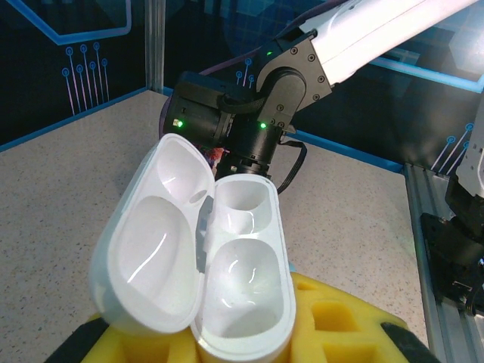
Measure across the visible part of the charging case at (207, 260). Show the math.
Actual size ~ 4.0 cm
Edges: (113, 214), (295, 304)
Size in pixels = sqrt((295 - 113)**2 + (304 - 214)**2) = 203 px
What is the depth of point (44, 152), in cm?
52.3
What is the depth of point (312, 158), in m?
0.668
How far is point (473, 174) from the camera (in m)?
0.377
